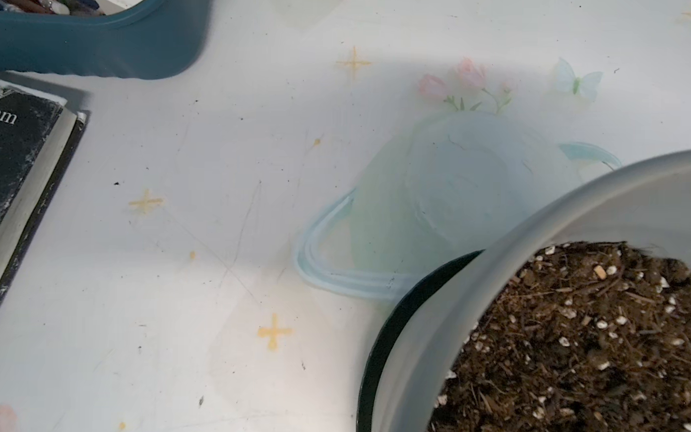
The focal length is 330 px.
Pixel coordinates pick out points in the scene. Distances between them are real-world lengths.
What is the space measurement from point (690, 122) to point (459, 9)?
22.7 cm

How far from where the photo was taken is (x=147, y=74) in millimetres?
293

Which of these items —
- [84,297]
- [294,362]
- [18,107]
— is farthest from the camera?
[18,107]

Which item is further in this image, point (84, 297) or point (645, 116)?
point (645, 116)

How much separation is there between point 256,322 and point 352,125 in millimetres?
163

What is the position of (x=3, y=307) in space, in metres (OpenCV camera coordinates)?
(-0.235, 0.061, 0.257)

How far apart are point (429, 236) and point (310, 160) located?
11.0 cm

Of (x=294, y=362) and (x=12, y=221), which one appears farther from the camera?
(x=12, y=221)

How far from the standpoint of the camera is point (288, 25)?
0.315 meters

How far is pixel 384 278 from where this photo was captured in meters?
0.245

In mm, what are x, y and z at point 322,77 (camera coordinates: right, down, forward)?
(-17, -107, 299)

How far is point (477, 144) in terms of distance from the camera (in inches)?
10.78

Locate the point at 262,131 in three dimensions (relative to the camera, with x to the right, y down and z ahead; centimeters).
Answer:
(-6.5, -6.1, 28.6)

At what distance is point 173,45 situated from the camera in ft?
0.915

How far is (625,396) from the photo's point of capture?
0.116 m

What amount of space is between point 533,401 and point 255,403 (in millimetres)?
181

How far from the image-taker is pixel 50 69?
0.296m

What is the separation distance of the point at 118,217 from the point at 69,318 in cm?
7.2

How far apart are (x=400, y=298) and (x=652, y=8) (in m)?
0.358

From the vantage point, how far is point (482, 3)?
1.035 feet

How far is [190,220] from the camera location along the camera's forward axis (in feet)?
0.877

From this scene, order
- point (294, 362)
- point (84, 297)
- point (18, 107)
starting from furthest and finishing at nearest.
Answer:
1. point (18, 107)
2. point (84, 297)
3. point (294, 362)

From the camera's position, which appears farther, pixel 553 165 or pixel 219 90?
pixel 219 90
